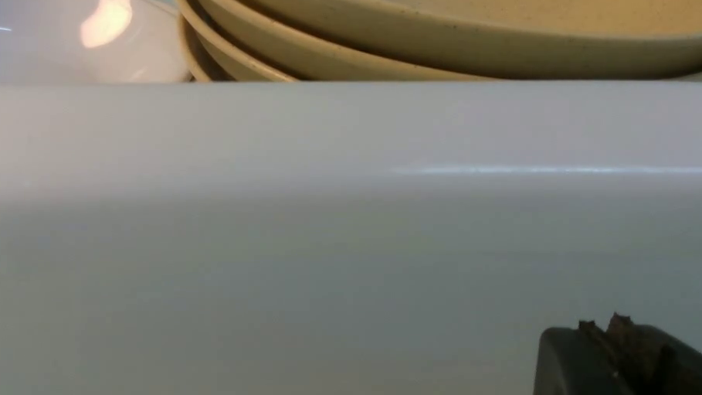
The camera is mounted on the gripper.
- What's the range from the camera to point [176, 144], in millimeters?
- The camera is 134 millimeters from point [176, 144].
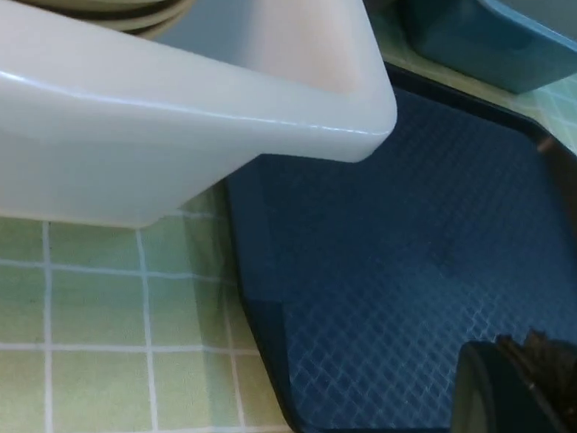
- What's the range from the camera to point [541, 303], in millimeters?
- The camera is 531 millimeters from point [541, 303].
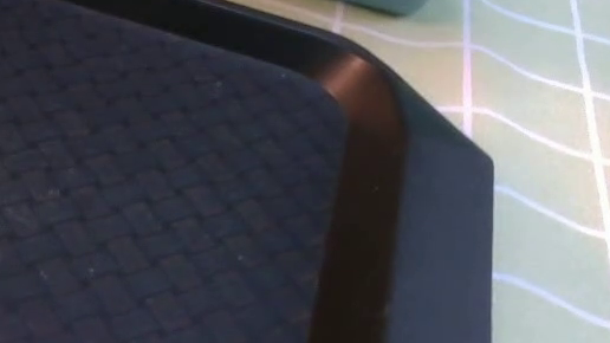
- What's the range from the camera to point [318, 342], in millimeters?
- The camera is 276 millimeters from point [318, 342].
